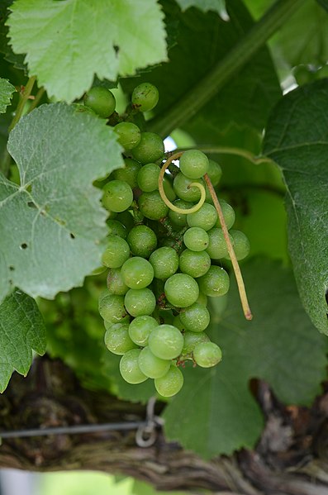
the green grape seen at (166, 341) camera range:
449 millimetres
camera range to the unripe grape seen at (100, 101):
485 millimetres
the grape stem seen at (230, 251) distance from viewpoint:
482 millimetres
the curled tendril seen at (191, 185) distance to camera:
484 millimetres
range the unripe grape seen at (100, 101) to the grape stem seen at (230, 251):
89 millimetres
